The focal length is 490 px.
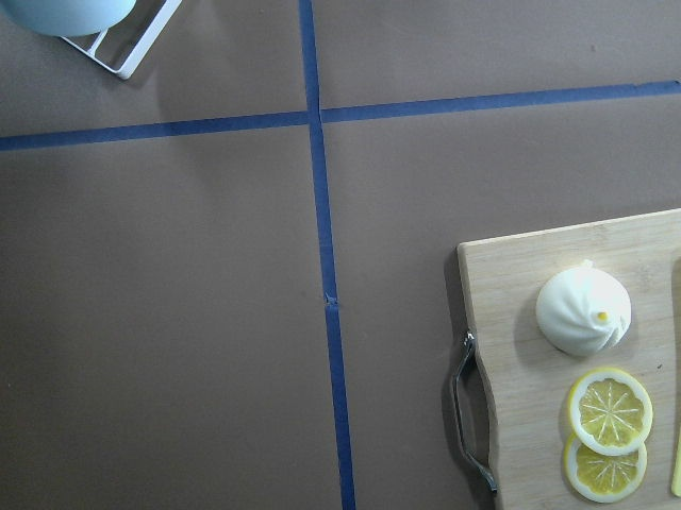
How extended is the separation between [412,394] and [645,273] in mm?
187

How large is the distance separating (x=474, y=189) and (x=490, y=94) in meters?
0.070

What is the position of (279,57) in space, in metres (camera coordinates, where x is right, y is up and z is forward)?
(-0.045, 0.145, 0.358)

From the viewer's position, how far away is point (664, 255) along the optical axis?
13.82 inches

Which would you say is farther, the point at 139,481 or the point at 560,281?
the point at 139,481

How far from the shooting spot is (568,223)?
1.180 ft

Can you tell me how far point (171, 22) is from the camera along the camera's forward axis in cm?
35.7

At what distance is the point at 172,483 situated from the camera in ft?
1.178

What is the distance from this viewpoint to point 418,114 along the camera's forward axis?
1.180ft

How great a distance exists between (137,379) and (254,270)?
0.116 m

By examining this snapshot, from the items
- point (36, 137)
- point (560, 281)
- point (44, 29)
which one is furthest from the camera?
point (36, 137)

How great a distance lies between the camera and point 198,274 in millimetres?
359

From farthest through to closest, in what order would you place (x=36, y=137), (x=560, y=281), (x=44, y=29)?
(x=36, y=137) > (x=560, y=281) > (x=44, y=29)

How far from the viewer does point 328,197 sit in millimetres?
359

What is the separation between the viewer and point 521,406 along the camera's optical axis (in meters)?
0.351

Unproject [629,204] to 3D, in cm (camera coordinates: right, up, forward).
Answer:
(21.0, 3.9, 36.0)

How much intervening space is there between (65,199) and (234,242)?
4.95 inches

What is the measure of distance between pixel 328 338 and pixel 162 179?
167 mm

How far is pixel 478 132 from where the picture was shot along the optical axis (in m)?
0.359

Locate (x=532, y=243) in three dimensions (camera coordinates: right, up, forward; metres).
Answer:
(0.136, 0.010, 0.351)

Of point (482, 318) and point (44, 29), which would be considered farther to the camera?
point (482, 318)

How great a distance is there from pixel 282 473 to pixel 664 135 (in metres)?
0.372

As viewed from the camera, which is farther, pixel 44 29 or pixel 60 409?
pixel 60 409
